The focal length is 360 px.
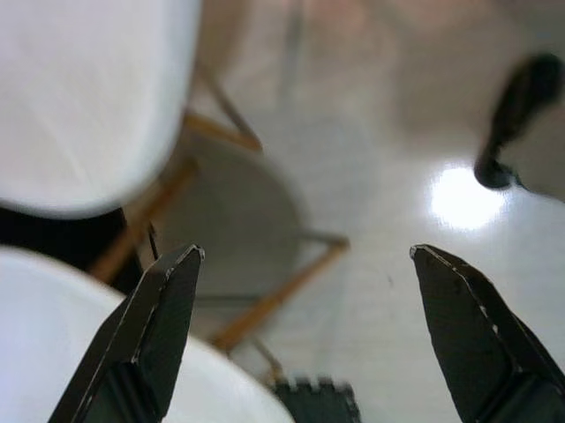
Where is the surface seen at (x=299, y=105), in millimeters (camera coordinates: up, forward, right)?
(201, 689, 28)

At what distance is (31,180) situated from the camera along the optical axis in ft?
1.187

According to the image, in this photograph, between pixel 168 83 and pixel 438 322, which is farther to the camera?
pixel 168 83

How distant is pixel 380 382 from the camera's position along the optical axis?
817mm

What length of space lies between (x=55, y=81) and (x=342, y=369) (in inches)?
31.35

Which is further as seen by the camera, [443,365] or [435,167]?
[435,167]

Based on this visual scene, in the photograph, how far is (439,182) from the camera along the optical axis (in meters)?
0.631

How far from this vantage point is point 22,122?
14.03 inches

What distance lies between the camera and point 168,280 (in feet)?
0.280

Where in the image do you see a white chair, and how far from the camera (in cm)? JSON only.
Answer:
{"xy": [87, 97], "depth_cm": 32.9}

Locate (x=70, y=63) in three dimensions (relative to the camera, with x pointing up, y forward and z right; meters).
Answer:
(0.134, 0.326, -0.197)

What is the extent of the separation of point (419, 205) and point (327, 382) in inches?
19.86

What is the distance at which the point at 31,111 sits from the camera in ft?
1.153

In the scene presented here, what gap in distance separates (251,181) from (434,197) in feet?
1.267

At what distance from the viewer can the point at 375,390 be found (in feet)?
2.709

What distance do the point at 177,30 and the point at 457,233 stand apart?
1.857ft

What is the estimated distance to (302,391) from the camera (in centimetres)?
90.5

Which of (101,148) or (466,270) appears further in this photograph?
(101,148)
